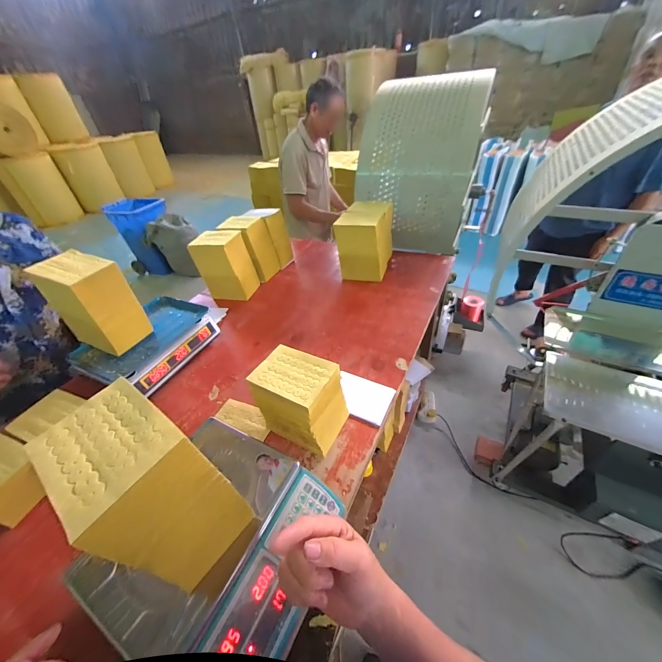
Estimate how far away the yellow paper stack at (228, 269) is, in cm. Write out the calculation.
Edge pixels: (210, 231), (239, 301)
Physical size ≈ 29.0 cm
Size in pixels = sqrt((239 - 210)^2 + (301 - 231)^2) = 76 px
Focal length ≈ 290 px
Depth = focal length * physical size / size in pixels = 290 * 29.0 / 76 = 110.7 cm
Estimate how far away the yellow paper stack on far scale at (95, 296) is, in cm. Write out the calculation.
Edge pixels: (57, 255), (134, 345)
Physical size ≈ 31.6 cm
Size in pixels = sqrt((134 - 57)^2 + (345 - 255)^2) = 118 px
Depth = focal length * physical size / size in pixels = 290 * 31.6 / 118 = 77.7 cm
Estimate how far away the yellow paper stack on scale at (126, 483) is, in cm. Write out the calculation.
Edge pixels: (57, 421), (208, 573)
Physical size ≈ 28.3 cm
Size in pixels = sqrt((208 - 57)^2 + (573 - 421)^2) = 214 px
Depth = focal length * physical size / size in pixels = 290 * 28.3 / 214 = 38.4 cm
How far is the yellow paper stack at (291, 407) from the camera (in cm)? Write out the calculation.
Edge pixels: (252, 371), (346, 420)
Physical size ≈ 23.4 cm
Size in pixels = sqrt((346 - 252)^2 + (420 - 371)^2) = 106 px
Depth = focal length * physical size / size in pixels = 290 * 23.4 / 106 = 64.0 cm
